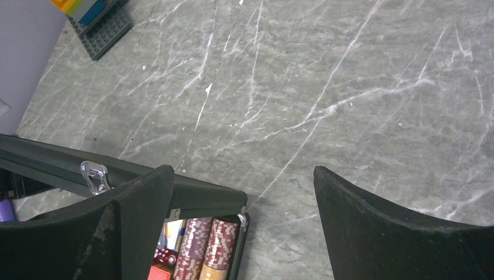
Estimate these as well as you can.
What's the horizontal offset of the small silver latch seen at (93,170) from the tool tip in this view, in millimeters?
Left by 113 mm.

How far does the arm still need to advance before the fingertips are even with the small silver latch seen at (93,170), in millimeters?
~20 mm.

